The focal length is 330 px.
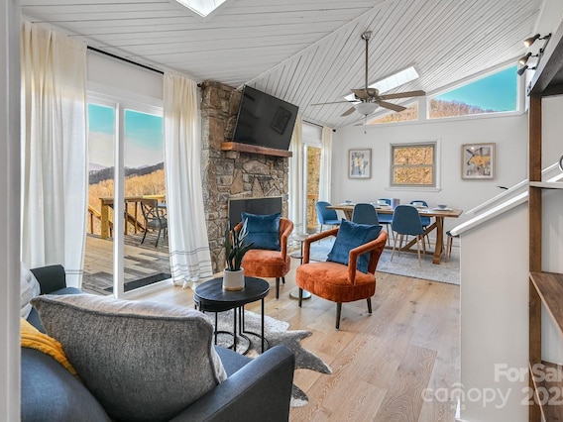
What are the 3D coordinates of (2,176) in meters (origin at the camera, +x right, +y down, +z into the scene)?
(-0.32, -0.04, 0.37)

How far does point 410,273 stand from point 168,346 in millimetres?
4045

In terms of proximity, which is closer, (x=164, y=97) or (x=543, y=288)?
(x=543, y=288)

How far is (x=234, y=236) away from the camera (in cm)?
273

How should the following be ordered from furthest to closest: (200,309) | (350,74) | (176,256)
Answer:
(350,74) → (176,256) → (200,309)

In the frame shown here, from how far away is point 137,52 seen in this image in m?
3.00

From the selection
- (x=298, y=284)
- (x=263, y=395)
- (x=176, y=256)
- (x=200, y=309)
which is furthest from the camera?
(x=176, y=256)

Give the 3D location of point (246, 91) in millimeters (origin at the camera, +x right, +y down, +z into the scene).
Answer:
(-444, -1508, 4106)

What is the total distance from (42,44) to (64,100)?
0.41 meters

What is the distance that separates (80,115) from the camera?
2720mm

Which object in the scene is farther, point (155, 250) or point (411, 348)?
point (155, 250)

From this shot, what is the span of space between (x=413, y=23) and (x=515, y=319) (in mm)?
3618

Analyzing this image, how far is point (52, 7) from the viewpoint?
2.29m

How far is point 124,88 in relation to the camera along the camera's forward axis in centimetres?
312

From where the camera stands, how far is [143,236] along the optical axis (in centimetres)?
353

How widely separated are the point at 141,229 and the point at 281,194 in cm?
256

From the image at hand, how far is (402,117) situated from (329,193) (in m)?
2.11

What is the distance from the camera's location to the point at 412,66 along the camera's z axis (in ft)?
16.5

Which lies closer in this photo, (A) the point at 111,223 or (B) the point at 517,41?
(A) the point at 111,223

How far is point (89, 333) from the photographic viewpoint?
0.84 metres

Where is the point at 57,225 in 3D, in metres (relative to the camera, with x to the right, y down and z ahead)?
(-1.79, 0.11, 2.59)

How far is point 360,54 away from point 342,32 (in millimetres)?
787

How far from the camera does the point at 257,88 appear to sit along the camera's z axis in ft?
14.8
